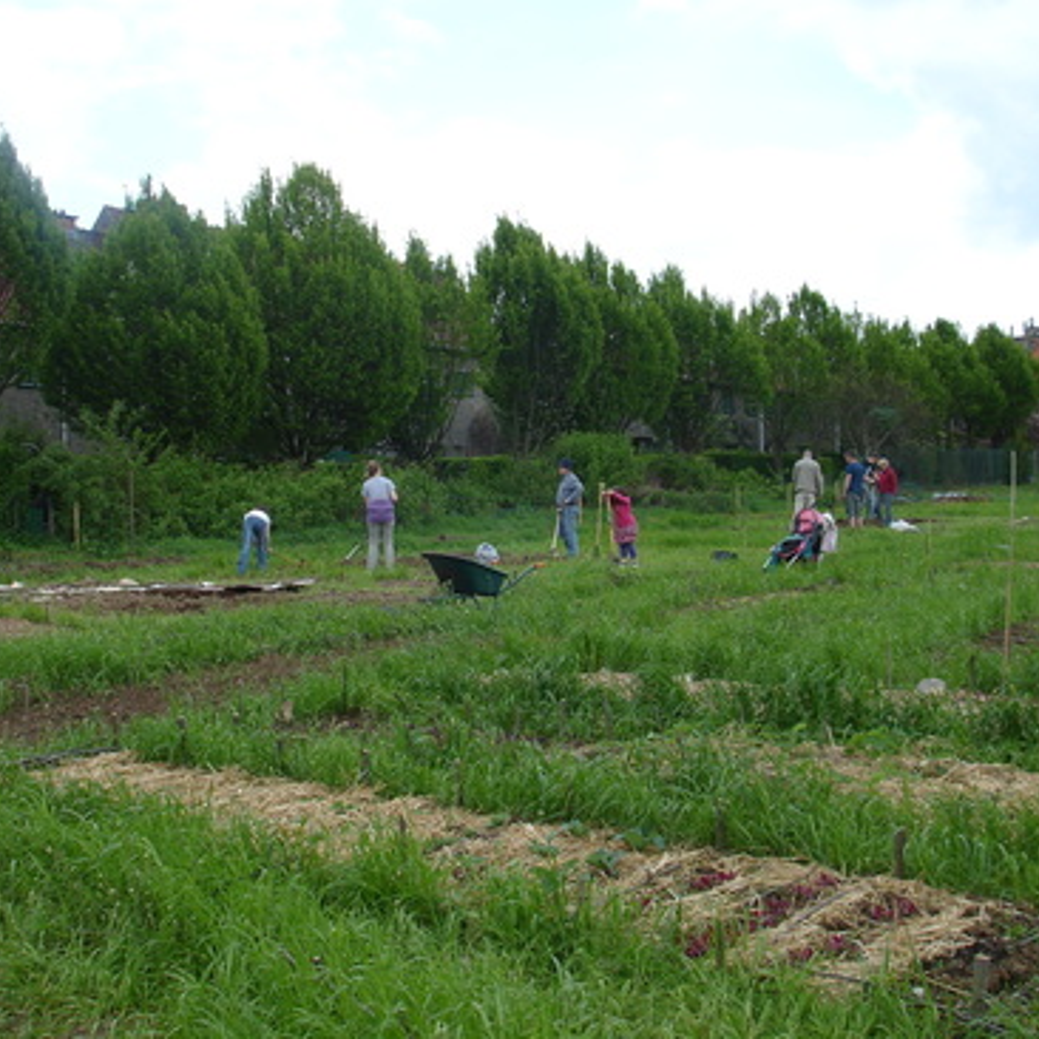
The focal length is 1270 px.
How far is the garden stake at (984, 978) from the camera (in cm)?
323.6
